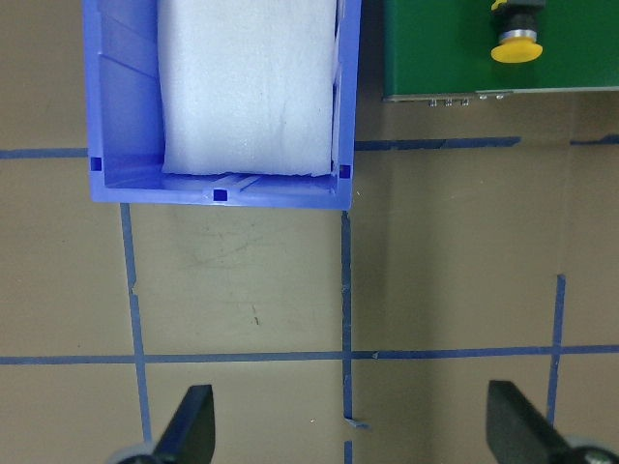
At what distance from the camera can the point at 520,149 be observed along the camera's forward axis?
473mm

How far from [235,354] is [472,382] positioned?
278 millimetres

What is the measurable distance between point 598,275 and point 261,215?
38.0 cm

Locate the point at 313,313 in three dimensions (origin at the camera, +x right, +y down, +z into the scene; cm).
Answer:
(0.2, 9.1, 50.9)

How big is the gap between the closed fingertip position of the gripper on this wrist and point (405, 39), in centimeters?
32.5

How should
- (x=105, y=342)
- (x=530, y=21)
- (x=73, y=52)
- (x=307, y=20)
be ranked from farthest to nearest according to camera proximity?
(x=105, y=342) > (x=73, y=52) > (x=307, y=20) > (x=530, y=21)

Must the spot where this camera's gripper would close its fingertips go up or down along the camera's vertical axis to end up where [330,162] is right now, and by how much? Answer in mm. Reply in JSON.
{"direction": "up", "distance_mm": 128}

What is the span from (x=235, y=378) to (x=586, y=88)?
464 millimetres

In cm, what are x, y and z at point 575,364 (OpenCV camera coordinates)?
(30.6, 15.2, 51.9)

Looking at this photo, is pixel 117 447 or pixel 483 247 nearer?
pixel 483 247

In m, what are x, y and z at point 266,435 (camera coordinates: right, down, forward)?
(-0.055, 0.243, 0.540)

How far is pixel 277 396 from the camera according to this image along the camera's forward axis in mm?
530

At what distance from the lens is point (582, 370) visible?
0.520 meters

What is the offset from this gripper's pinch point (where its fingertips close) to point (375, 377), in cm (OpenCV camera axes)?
(6.2, 11.0, 36.3)

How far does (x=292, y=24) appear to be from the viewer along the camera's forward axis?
0.420 metres

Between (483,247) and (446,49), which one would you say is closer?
(446,49)

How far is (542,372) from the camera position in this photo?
52.1 centimetres

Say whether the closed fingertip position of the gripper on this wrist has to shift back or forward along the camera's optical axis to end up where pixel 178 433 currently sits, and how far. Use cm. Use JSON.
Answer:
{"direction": "back", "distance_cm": 4.5}

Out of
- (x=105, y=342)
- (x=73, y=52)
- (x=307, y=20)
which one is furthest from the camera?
(x=105, y=342)

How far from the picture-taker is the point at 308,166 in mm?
443

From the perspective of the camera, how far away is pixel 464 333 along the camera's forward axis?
0.512m

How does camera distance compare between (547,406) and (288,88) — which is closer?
(288,88)

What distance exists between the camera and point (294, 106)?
43.2 cm

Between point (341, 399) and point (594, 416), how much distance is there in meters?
0.302

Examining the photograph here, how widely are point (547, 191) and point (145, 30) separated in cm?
43.3

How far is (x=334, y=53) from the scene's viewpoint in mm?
423

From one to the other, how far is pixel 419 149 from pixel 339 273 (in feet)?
0.520
